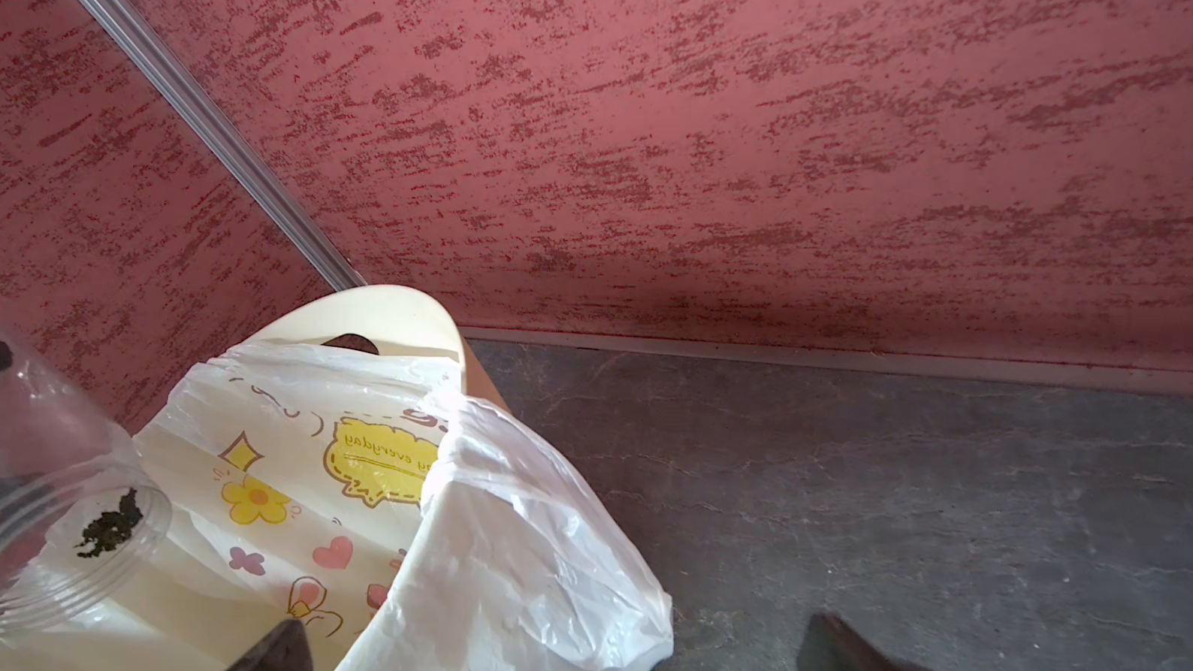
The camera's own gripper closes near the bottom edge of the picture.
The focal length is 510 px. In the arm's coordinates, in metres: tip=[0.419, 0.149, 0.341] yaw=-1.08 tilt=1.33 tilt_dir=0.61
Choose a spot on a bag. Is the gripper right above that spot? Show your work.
Bag: at (476, 597)
Spot straight below the gripper: below the image
Error right in the image ≈ -0.053 m
Error up in the image ≈ 0.041 m
Image right, in the arm's axes = (cos(yaw), sin(yaw)) = (cos(-1.08), sin(-1.08)) = (0.471, -0.882)
Image up, in the arm's axes = (-sin(yaw), cos(yaw)) = (0.882, 0.471)
Move = error right × image right + error up × image up = -0.053 × (0.471, -0.882) + 0.041 × (0.882, 0.471) = (0.011, 0.066) m
Goal = tip + move = (0.419, 0.149) + (0.011, 0.066) = (0.430, 0.215) m
Distance to move = √(0.011² + 0.066²) = 0.067 m
Lined up (within 0.02 m)? 0.067 ≥ 0.02, so no
